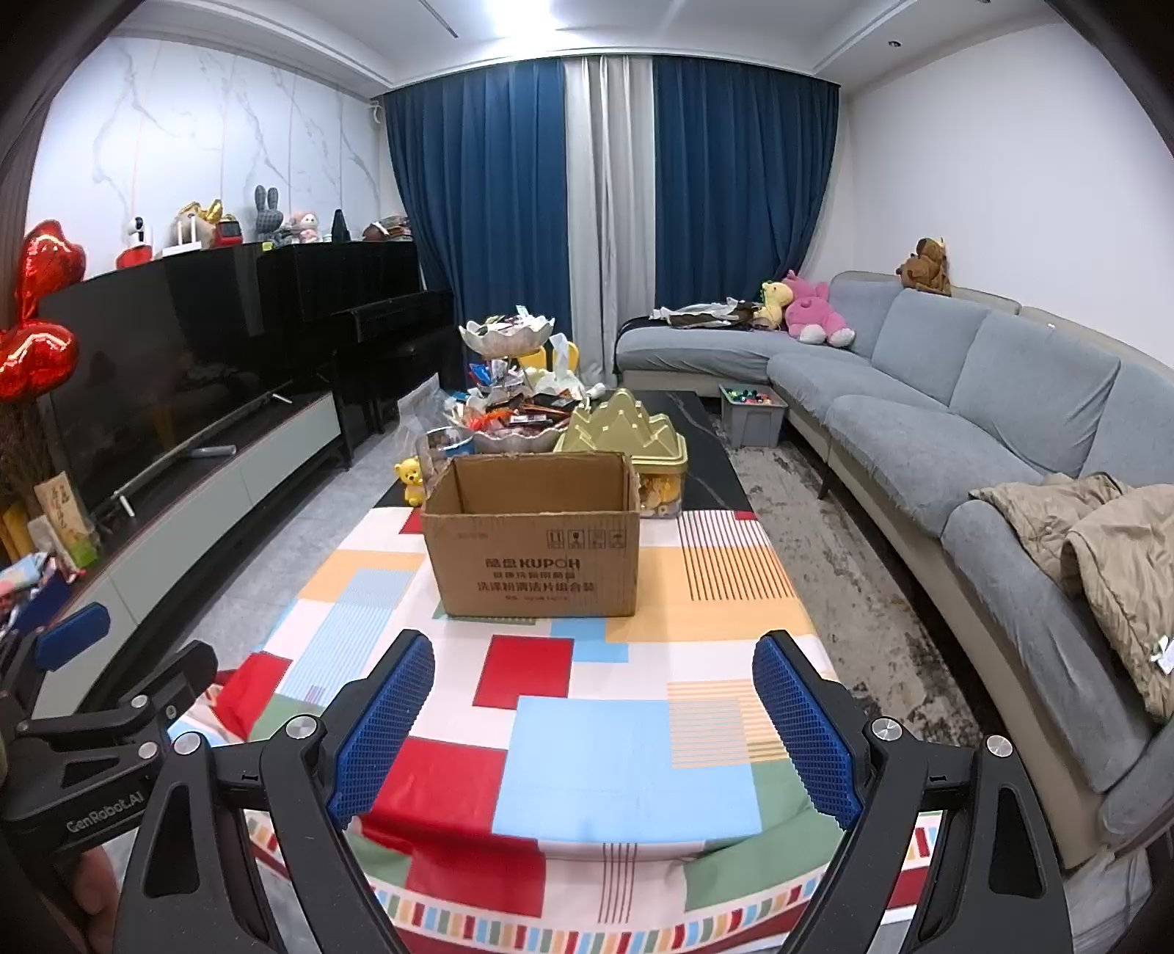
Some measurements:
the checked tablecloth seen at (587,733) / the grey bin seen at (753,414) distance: 1759 millimeters.
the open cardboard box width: 231 millimeters.
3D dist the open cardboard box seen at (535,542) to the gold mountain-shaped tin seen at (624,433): 276 millimeters.
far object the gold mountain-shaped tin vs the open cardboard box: The gold mountain-shaped tin.
